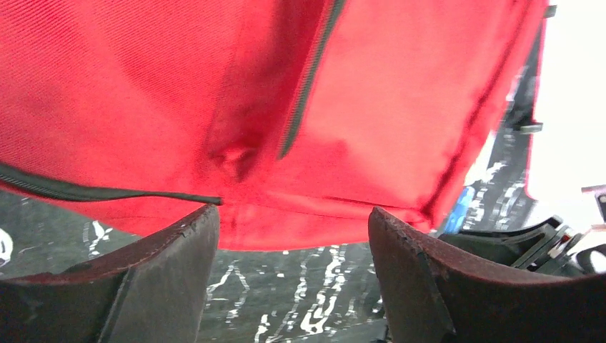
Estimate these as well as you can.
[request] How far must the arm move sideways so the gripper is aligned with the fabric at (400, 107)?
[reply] 7.9 cm to the right
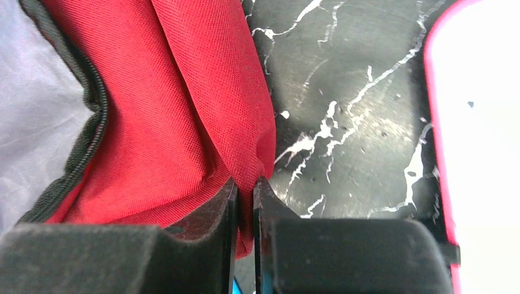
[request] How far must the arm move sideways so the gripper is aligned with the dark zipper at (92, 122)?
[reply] 10.1 cm to the left
